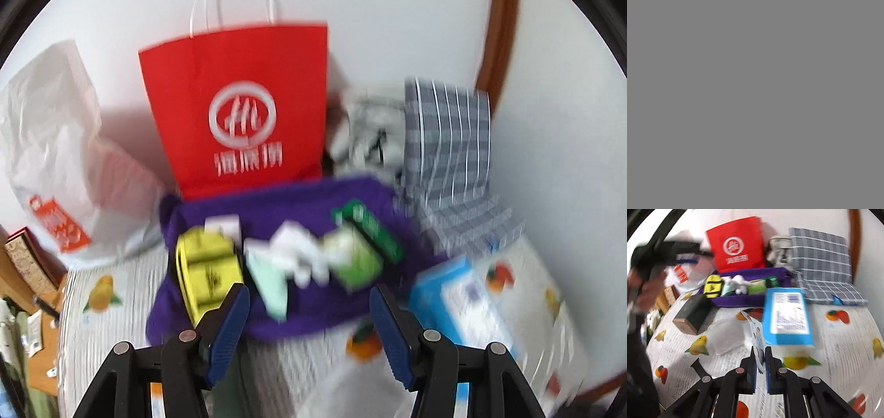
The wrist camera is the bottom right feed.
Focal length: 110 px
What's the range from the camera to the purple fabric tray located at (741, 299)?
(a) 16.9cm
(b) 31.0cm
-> b
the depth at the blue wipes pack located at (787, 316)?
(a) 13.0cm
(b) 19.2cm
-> b
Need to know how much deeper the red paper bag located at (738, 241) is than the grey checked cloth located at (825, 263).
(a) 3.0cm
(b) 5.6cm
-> b
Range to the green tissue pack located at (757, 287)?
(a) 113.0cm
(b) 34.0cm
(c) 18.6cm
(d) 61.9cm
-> b
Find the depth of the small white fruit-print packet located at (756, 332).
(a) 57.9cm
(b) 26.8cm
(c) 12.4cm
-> c
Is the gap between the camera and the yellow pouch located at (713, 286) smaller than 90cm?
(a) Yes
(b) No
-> a
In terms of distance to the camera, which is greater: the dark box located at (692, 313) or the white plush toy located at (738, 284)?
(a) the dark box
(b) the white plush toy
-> b
